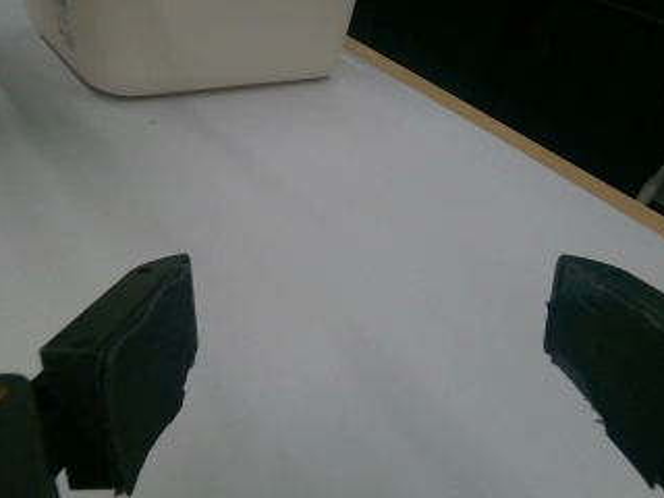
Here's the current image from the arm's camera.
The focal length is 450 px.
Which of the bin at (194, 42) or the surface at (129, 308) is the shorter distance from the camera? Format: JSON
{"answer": "surface at (129, 308)"}
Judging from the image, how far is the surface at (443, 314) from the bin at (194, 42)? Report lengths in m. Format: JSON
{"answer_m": 0.263}
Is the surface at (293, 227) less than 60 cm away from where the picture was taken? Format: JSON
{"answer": true}
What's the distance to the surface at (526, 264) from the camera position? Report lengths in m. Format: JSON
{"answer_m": 0.292}
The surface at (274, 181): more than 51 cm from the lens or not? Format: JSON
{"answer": false}
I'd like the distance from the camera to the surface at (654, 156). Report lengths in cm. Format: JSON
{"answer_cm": 143.2}
